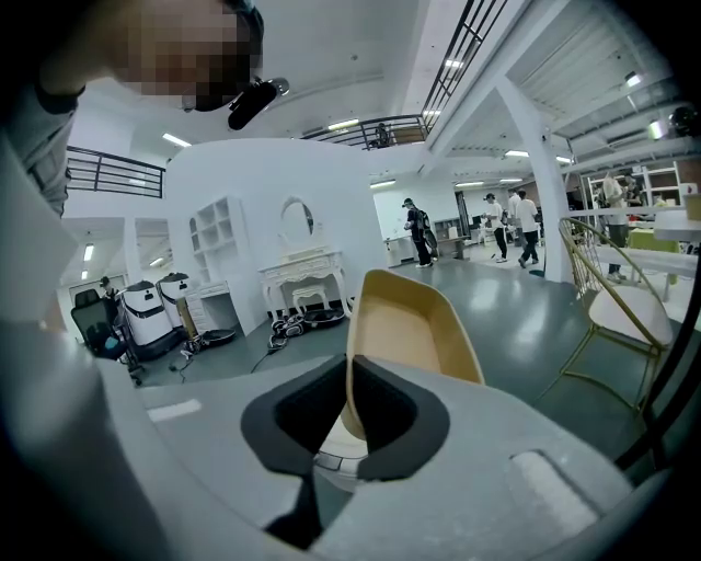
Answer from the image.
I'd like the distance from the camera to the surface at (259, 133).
4433 millimetres
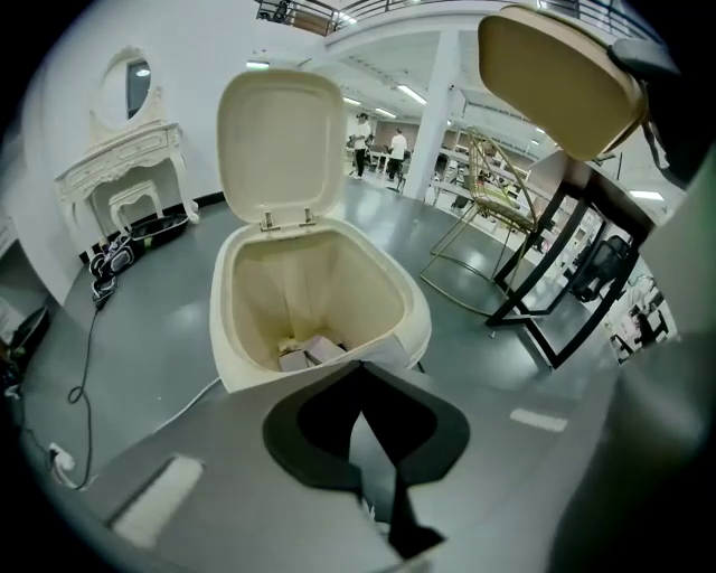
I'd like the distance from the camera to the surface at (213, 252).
759 millimetres
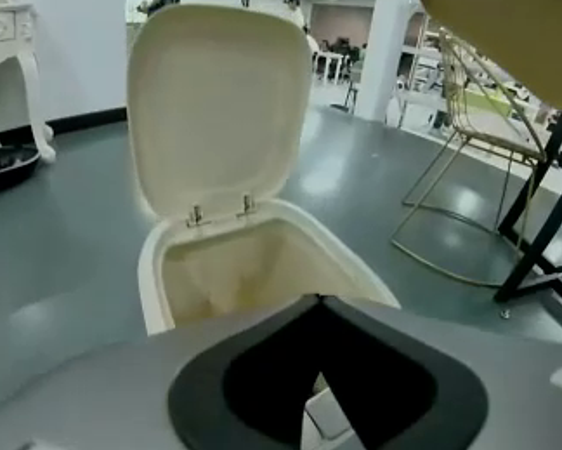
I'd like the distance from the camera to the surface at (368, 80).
1939 millimetres
